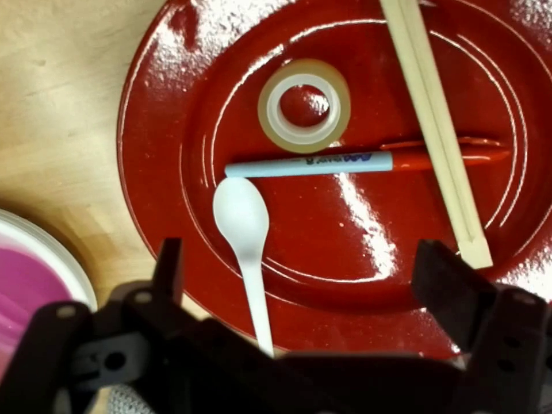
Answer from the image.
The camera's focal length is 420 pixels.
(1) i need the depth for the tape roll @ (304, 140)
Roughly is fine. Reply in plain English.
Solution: In this image, the depth of the tape roll @ (304, 140) is roughly 9 inches.
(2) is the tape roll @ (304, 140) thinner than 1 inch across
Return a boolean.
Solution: false
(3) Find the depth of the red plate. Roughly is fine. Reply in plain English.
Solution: The photo places the red plate at a depth of 10 inches.
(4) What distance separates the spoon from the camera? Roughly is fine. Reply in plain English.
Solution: The depth of the spoon is 10 inches.
